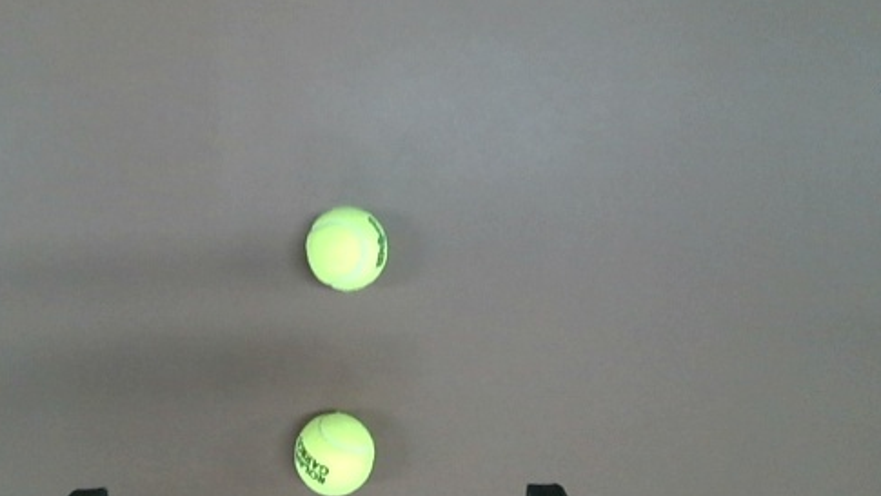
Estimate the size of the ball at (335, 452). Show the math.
Real size ≈ 6.6 cm
Opposite edges: (305, 483), (363, 425)
Size in the image = √((363 - 305)² + (483 - 425)²) = 82 px
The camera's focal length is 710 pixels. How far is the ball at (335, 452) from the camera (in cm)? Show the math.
Depth = focal length × real size / size in the image = 710 × 6.6 / 82 = 57.1 cm
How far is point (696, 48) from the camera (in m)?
0.601
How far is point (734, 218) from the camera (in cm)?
61.8
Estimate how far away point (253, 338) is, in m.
0.619
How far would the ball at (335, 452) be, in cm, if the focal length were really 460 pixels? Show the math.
Depth = focal length × real size / size in the image = 460 × 6.6 / 82 = 37.0 cm
